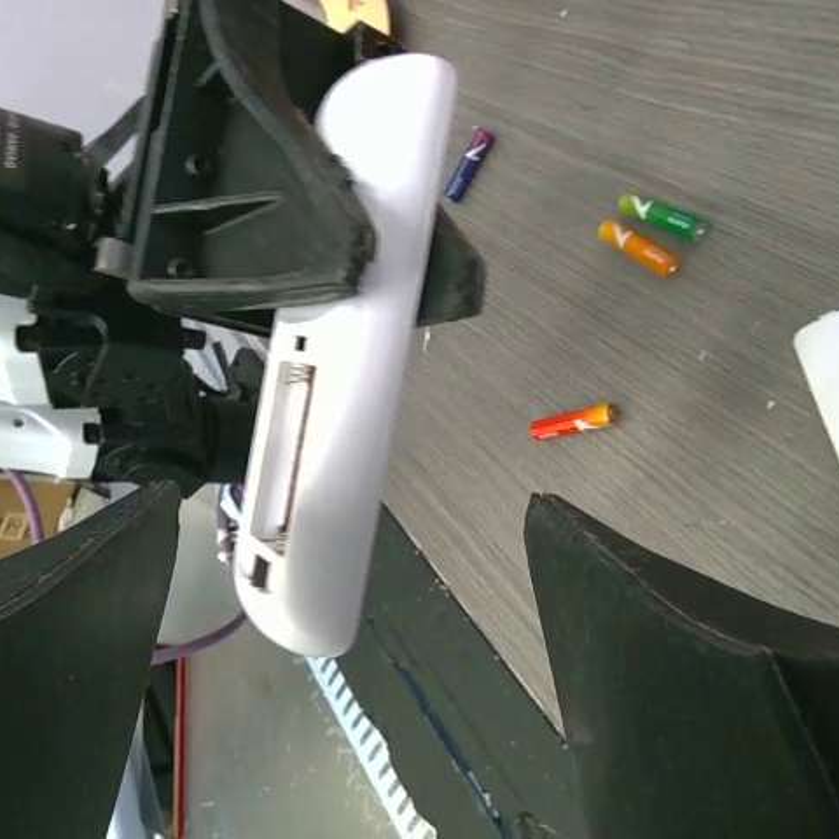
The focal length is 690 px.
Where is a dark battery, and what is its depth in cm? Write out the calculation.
Location: (483, 140)
Edges: (452, 202), (486, 129)
Size in the image = √((486 − 452)² + (202 − 129)²) = 81 px
True size ≈ 4.4 cm
Distance from the camera = focal length × true size ÷ size in the image = 690 × 4.4 ÷ 81 = 37.5 cm
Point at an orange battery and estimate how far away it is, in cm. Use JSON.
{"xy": [614, 235], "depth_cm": 31.7}
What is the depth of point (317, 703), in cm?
45.0
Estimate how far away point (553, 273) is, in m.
0.349
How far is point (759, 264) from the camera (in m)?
0.272
